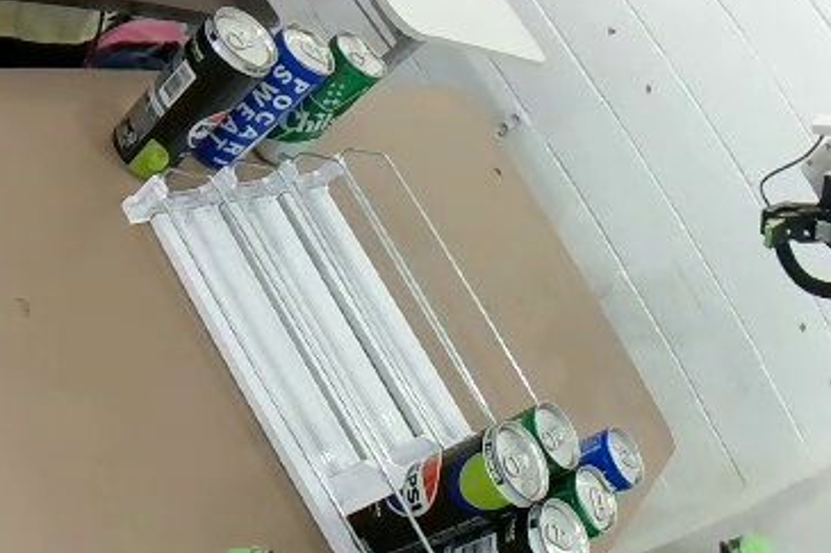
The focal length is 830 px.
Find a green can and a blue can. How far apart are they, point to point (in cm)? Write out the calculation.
Green can: pixel (358, 73), depth ≈ 64.9 cm
Blue can: pixel (308, 58), depth ≈ 59.2 cm
Offset in the image plane ≈ 3.6 cm
Depth offset = 64.9 - 59.2 = 5.7 cm
Distance = √(offset in the image plane² + depth offset²) = √(3.6² + 5.7²) = 6.7 cm
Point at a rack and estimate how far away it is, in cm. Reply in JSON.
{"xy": [342, 385], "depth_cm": 63.3}
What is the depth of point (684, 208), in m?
1.897
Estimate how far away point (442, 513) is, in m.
0.503
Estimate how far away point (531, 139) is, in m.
2.093
